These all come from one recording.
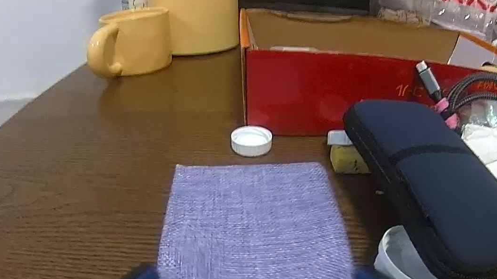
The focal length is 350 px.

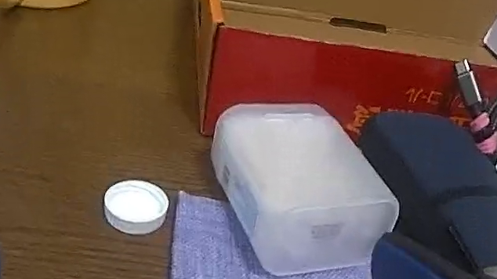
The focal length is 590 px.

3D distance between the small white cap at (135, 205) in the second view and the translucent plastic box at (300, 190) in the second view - 78 millimeters
